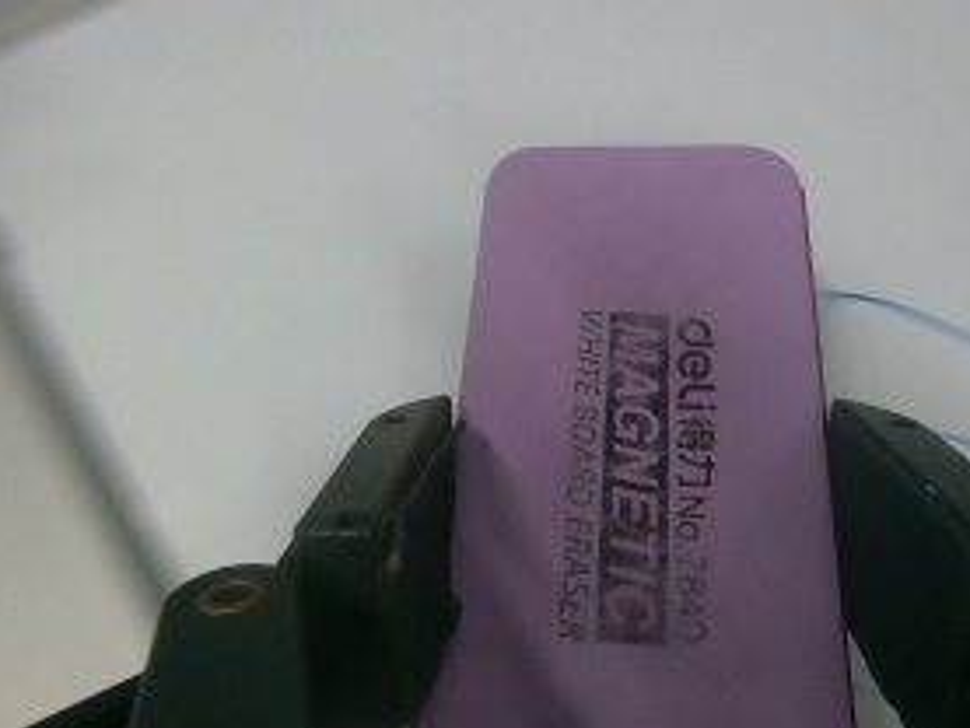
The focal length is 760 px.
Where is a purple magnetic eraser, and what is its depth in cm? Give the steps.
Location: (639, 712)
Endpoints: (460, 493), (828, 493)
Span in the image = 828 - 460 = 368 px
Real span ≈ 4.1 cm
Depth = focal length * real span / span in the image = 760 * 4.1 / 368 = 8.5 cm
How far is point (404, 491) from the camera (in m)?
0.074
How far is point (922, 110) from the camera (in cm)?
16.4
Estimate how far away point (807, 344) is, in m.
0.092
